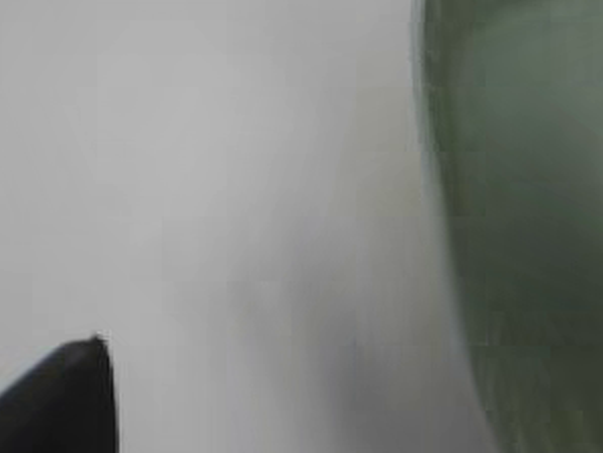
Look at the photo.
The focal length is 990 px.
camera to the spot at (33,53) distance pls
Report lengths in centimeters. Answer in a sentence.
The spot at (33,53) is at a depth of 26 centimeters.
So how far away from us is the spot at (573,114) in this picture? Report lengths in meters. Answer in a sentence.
In this image, the depth of the spot at (573,114) is roughly 0.25 meters.
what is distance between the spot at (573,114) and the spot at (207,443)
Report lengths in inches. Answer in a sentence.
The spot at (573,114) and the spot at (207,443) are 5 inches apart.
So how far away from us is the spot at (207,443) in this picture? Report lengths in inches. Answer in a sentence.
The spot at (207,443) lies at roughly 10 inches from the camera.
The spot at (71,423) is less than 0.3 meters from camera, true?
yes
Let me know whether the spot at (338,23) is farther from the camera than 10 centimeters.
yes
